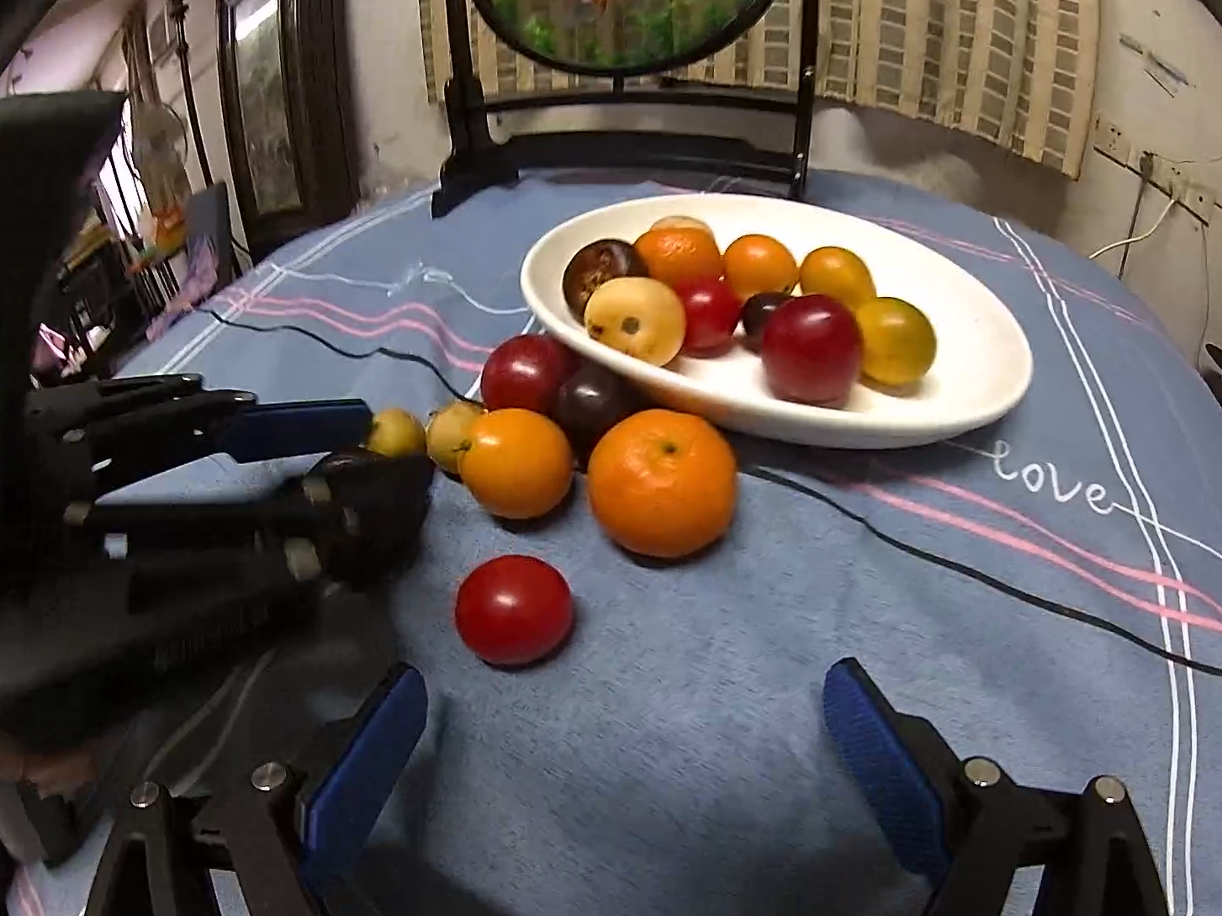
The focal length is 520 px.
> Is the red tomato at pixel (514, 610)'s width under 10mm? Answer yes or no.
No
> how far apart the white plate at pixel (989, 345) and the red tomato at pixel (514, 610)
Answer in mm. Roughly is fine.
250mm
